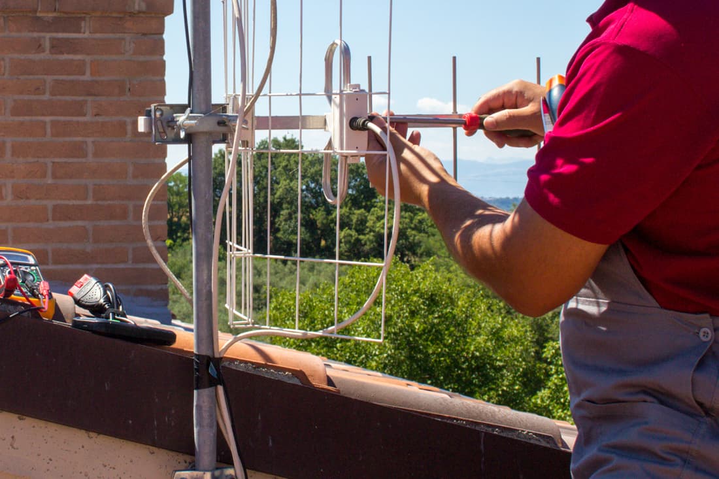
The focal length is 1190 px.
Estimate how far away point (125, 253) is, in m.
3.540
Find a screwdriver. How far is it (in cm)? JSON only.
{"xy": [440, 121], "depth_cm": 202.0}
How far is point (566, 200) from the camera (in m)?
1.528
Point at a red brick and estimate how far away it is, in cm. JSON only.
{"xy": [46, 24], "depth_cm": 351.4}
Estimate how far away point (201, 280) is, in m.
1.737
